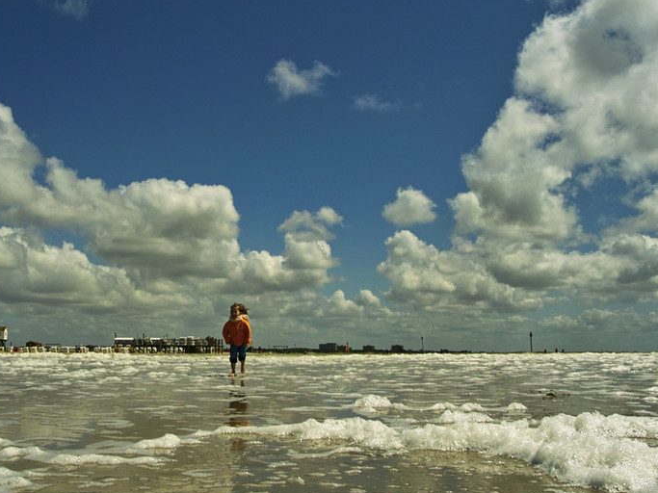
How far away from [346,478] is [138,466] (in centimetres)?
215

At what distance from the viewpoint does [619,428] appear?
27.8ft

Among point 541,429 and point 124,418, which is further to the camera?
point 124,418

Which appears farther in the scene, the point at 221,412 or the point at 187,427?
the point at 221,412

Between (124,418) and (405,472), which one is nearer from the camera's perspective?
(405,472)

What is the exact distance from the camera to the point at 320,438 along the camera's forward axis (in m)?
7.63

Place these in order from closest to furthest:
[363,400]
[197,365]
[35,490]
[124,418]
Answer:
[35,490], [124,418], [363,400], [197,365]

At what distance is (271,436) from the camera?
25.1 ft

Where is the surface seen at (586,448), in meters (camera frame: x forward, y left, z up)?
(6.27, -2.71, -2.15)

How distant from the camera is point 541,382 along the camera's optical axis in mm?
18768

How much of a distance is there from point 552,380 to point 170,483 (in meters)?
17.3

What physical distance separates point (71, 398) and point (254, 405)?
15.1 feet

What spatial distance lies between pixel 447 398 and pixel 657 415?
4.23 meters

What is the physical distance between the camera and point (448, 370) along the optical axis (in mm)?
28793

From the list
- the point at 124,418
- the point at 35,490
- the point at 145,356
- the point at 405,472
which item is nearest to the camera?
the point at 35,490

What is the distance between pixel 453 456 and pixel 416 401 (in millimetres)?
6040

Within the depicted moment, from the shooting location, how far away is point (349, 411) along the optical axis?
10.6 m

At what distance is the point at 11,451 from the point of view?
6.22 m

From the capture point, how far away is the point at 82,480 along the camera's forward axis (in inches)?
202

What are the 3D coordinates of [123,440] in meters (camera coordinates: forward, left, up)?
(7.14, 2.66, -2.52)

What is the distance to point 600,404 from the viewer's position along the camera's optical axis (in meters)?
12.2

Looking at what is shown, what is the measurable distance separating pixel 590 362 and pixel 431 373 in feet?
75.6

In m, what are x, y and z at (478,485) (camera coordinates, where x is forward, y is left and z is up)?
(5.45, -1.38, -2.25)
